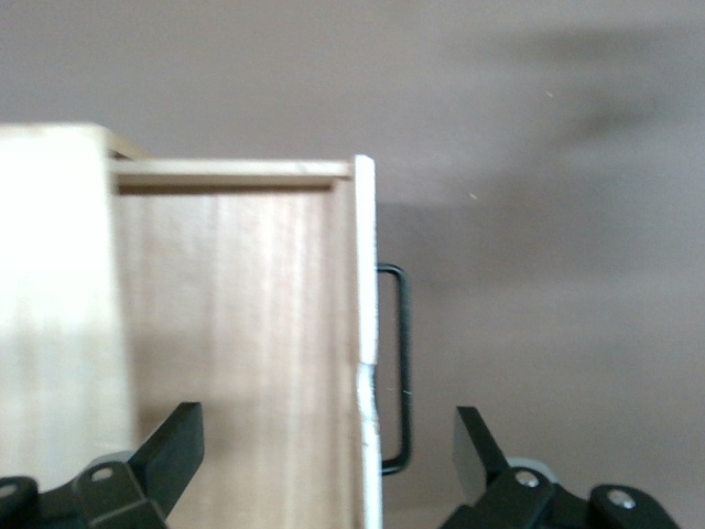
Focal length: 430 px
From the camera, how far is point (408, 81), in centimeters? No need to be exact. Tell me briefly.
It's 47 centimeters away.
Find the distance between point (54, 434) and the camera. Report lengths in centimeters. No need to be exact. Tell me briefly.
Maybe 24 centimeters.
which of point (369, 250) and point (561, 105) does the camera see from farther away
Tell me briefly.
Point (561, 105), by depth.
Estimate the distance that separates point (95, 146) and point (369, 250). Report lengths in centimeters. No need to be exact. Tell me briefly.
About 17 centimeters.
i need the depth for point (411, 152)
Report lengths in centimeters. No need to be exact. Tell me briefly.
It's 48 centimeters away.
Work out which of point (235, 237) and point (95, 146) is closer to the camera. Tell me briefly.
I'd say point (95, 146).
Please determine how far apart point (54, 434) and point (235, 237) are. Report lengths in centimeters. No need to be exact. Tell me briefly.
Approximately 15 centimeters.
